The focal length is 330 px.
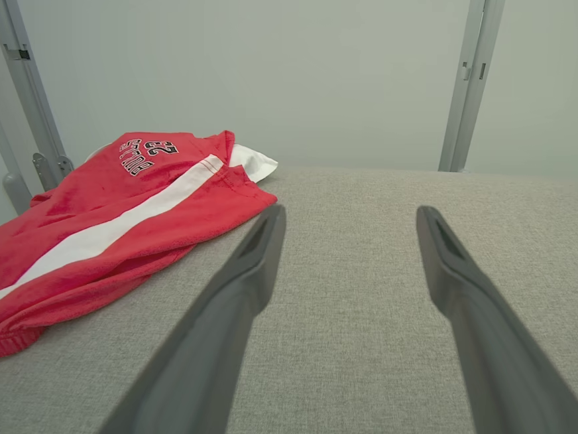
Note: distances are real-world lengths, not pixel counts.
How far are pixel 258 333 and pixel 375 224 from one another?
0.541ft

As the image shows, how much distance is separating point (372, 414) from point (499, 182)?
35.9 centimetres

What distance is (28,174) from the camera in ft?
2.479

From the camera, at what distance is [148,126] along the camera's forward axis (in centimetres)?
73.2

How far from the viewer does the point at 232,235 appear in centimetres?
33.4

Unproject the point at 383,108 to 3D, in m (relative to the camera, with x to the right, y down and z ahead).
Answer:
(0.200, -0.231, 0.653)

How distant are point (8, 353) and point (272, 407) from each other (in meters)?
0.180

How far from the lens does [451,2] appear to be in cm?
54.9

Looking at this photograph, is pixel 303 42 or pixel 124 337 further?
pixel 303 42

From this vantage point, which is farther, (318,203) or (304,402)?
(318,203)

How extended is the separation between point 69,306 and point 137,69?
0.574 meters

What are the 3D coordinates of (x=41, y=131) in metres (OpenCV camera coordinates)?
(-0.529, -0.186, 0.752)

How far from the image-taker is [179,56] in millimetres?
651

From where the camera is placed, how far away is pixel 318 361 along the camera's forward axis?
21.8 cm

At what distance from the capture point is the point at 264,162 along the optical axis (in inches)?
16.93

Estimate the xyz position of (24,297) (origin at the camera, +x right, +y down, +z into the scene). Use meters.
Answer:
(-0.173, 0.053, 0.237)

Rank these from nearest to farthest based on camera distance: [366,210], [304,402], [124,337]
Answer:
[304,402] → [124,337] → [366,210]

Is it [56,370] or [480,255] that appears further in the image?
[480,255]

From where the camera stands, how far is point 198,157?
1.227 feet

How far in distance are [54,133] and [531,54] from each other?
1033 mm

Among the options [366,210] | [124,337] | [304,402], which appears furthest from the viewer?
[366,210]

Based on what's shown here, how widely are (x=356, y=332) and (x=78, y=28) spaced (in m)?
0.756

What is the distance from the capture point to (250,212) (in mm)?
354
